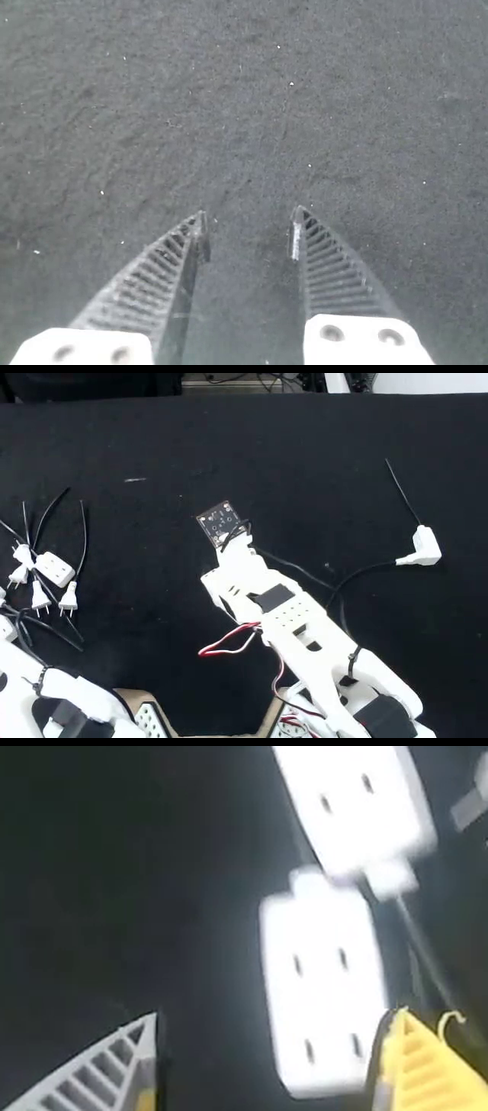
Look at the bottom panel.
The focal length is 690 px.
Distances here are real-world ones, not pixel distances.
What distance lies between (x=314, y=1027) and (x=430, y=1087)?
0.230 ft

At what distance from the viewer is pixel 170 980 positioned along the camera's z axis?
0.204 m

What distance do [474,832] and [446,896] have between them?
1.8cm

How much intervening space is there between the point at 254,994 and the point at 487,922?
65 mm

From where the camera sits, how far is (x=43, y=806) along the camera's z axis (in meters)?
0.220

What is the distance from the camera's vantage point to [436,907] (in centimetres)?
18.4

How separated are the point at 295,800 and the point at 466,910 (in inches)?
2.08

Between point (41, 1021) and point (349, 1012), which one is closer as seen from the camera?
point (349, 1012)

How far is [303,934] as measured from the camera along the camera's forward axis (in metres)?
0.180

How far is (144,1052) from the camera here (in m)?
0.113

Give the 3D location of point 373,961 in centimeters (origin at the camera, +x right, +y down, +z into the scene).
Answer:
(3.3, 0.8, 17.5)

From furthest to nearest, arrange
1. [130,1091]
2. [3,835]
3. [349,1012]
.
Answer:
[3,835], [349,1012], [130,1091]

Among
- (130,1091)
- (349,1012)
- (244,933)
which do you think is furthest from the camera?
(244,933)

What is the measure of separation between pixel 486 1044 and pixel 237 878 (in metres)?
0.080

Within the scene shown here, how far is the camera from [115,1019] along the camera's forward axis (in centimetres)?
20.7

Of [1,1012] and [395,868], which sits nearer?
[395,868]

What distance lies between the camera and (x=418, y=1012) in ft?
0.603

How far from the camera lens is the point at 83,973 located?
21.1 cm

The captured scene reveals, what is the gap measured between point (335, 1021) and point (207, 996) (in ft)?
0.140

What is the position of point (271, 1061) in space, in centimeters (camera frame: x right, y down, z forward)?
(0.8, 3.7, 19.4)

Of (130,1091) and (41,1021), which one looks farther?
(41,1021)

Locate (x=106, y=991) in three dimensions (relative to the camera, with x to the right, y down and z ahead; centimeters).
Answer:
(-4.1, 1.9, 20.8)

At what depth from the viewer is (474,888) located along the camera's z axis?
0.597 feet
